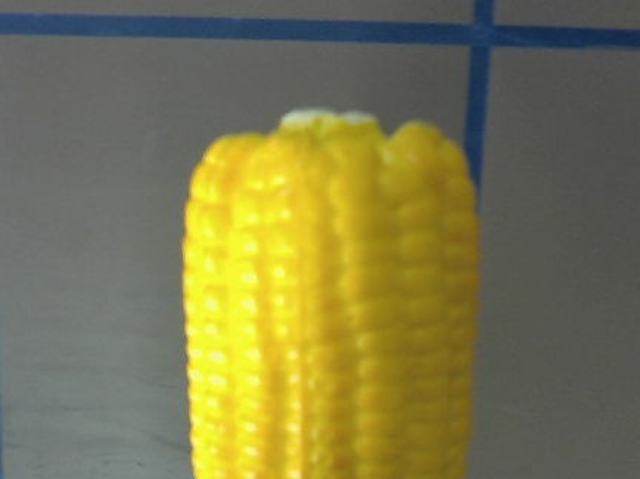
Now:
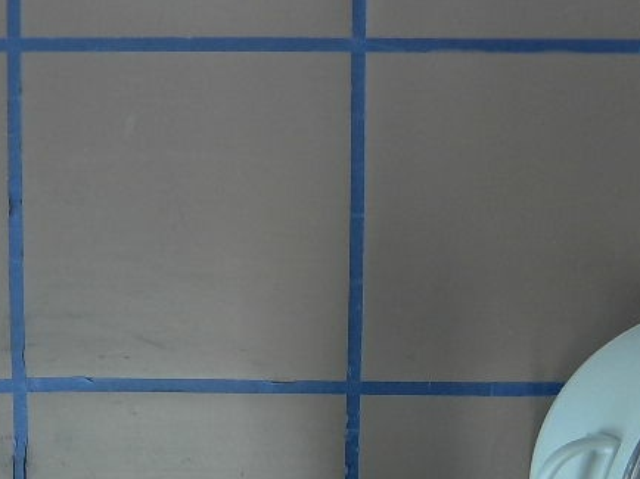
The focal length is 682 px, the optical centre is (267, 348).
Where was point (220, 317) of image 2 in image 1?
hidden
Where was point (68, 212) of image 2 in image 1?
[61, 269]
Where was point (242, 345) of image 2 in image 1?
hidden
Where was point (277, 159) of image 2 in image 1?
hidden
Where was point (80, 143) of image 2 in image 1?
[78, 172]
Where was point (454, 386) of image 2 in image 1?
out of view
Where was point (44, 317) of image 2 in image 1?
[29, 410]
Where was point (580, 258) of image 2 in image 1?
out of view
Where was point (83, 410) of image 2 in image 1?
out of view
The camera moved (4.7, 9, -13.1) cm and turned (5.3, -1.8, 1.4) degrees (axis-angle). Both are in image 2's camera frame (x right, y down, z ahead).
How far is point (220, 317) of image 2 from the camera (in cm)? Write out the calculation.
In image 1: hidden, so can't triangulate
Depth by eye ≈ 48.4 cm
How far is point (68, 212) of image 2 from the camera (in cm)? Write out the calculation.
In image 1: (61, 269)
Lens distortion: small
With the camera's turn undone = (61, 269) rotated by (-5.3, 1.8, -1.4) degrees = (84, 338)
Parallax in y = 338 - 212 = 126 px
Pixels from centre = 338 - 348 = -10 px
Depth = (focal length × move down - pixels from centre × move ahead) / parallax = (682 × 9 - (-10) × (-13.1)) / 126 = (6138 - 131) / 126 = 6007 / 126 = 47.7 cm
